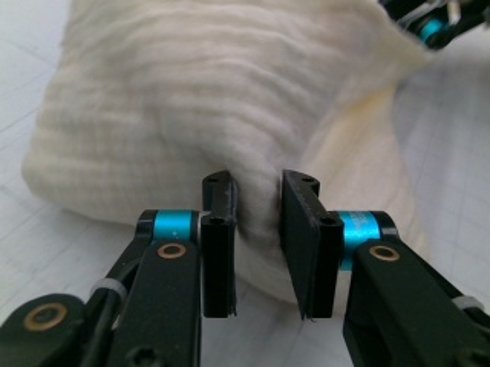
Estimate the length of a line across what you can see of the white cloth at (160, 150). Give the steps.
Physical size ~ 19.0 cm
Edges: (29, 150), (398, 150)
Apparent size = 398 - 29 = 369 px
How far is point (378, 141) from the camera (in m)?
0.193
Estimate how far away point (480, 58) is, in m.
0.288
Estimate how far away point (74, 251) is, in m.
0.137
